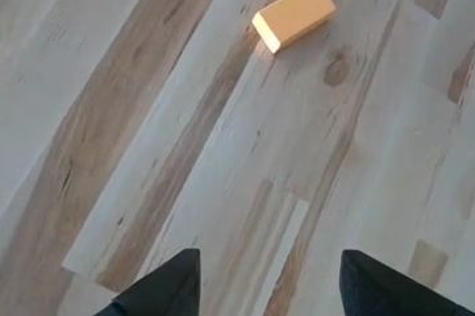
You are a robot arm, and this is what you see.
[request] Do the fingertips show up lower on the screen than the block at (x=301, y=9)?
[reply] Yes.
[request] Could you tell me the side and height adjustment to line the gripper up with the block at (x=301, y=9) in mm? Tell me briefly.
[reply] Just 36 mm to the right and 79 mm up.
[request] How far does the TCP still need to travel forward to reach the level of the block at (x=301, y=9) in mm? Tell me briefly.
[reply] About 247 mm.
